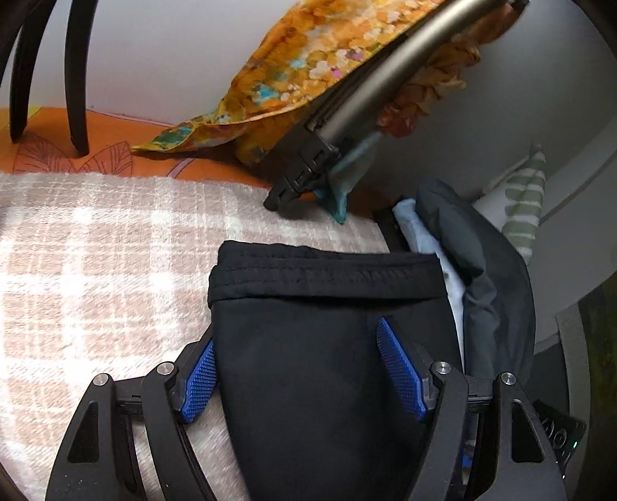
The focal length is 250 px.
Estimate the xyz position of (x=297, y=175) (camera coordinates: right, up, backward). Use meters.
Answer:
(-0.007, 0.052, -0.165)

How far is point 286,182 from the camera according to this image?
16.9 cm

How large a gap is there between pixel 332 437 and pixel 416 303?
9.3cm

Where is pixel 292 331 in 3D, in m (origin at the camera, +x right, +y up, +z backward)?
(-0.007, -0.036, -0.104)

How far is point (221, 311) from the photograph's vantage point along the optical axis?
0.096 meters

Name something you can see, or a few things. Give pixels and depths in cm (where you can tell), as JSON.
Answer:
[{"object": "plaid blanket", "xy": [92, 249]}, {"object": "black pants", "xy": [331, 349], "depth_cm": 10.6}]

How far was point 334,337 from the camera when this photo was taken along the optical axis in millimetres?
110

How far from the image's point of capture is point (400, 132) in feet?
0.577

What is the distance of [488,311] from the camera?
0.548ft

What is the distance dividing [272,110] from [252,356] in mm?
150

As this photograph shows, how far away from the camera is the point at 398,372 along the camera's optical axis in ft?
0.278

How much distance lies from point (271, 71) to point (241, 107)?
3.5 cm

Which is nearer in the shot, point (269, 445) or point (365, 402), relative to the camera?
point (269, 445)

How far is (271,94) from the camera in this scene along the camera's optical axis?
0.145 meters

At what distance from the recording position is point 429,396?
6.2 centimetres

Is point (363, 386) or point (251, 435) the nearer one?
point (251, 435)

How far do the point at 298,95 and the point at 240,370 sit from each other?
0.526 feet

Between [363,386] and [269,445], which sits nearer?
[269,445]
